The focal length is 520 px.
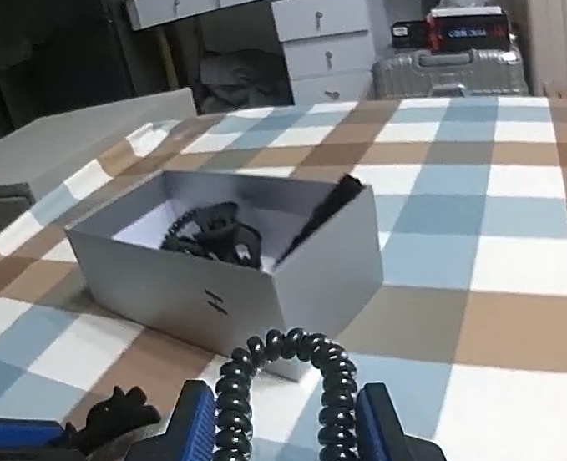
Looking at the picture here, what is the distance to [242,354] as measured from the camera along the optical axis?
0.13m

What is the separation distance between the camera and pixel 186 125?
0.74 meters

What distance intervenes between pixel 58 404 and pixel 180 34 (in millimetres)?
2297

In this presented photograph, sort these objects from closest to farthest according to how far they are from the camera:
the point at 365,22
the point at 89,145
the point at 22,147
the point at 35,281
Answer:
the point at 35,281 → the point at 89,145 → the point at 22,147 → the point at 365,22

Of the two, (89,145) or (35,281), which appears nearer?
(35,281)

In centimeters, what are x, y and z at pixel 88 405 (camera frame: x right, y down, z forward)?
(-11.0, 9.7, 26.3)

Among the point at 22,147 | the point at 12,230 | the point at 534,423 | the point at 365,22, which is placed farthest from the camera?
the point at 365,22

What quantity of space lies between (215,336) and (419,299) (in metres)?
0.12

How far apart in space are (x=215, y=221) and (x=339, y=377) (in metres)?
0.22

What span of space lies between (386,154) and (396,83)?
3.659 feet

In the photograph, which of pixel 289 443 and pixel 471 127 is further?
pixel 471 127

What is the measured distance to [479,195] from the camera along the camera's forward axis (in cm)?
38.7

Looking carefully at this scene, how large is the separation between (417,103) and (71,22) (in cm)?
190.1

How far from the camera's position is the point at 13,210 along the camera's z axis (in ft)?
1.90

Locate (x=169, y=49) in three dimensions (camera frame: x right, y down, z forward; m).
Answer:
(-0.494, -0.794, 2.122)

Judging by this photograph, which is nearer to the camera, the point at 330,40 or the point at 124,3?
the point at 330,40

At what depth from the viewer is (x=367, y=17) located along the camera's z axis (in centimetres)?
167.2

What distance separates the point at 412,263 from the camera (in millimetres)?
323

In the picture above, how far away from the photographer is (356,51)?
1745 mm

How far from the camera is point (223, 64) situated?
2.14 meters

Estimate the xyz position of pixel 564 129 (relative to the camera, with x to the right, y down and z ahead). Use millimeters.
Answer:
(294, -111, 477)

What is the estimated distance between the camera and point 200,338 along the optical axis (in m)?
0.28

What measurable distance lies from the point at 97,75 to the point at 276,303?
2164 mm
